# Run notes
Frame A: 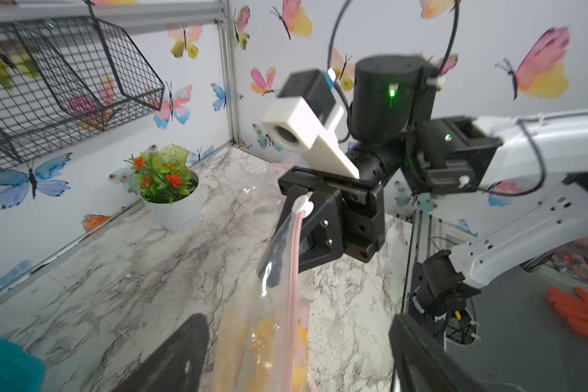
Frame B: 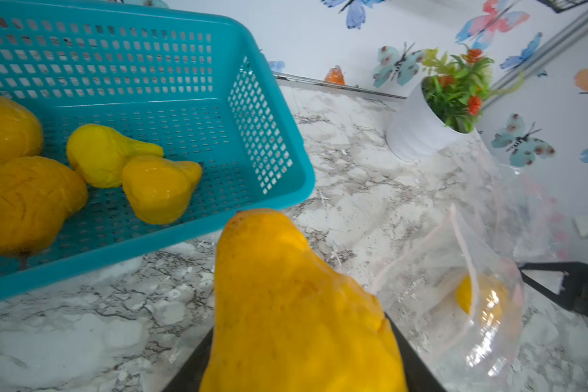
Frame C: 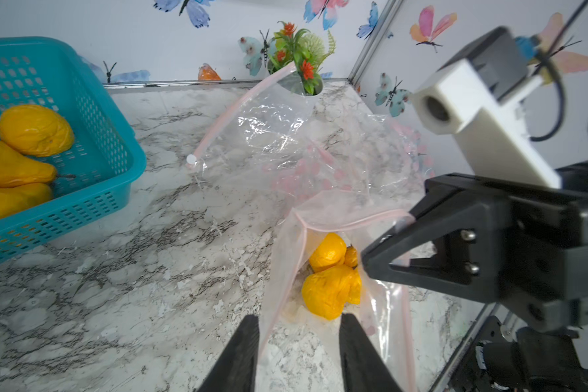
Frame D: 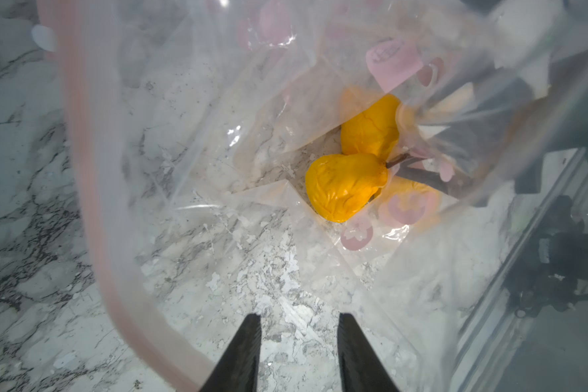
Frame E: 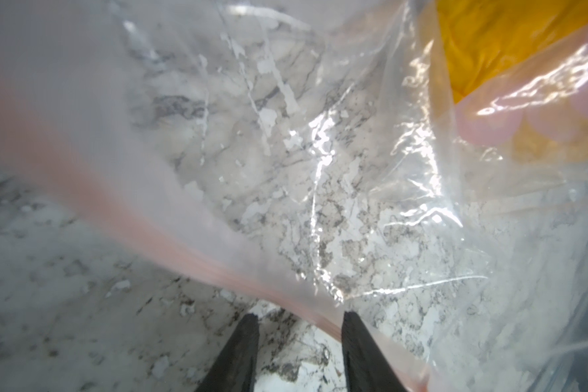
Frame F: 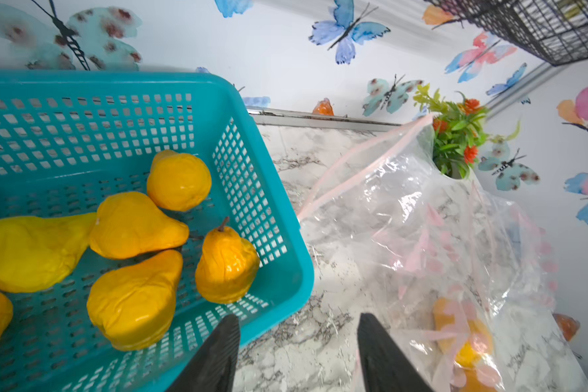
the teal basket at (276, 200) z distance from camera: 9.2in
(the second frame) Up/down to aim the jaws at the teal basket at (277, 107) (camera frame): Up
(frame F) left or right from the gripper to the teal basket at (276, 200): Left
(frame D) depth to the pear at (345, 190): 8.4in
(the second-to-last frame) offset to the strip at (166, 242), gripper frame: Left: 1.9in / up: 1.4in / forward: 0.2in
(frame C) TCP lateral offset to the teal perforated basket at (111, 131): Left: 9.7in
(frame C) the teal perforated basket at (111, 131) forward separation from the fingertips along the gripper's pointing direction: 9.6in
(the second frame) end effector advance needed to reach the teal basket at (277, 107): 8.9in
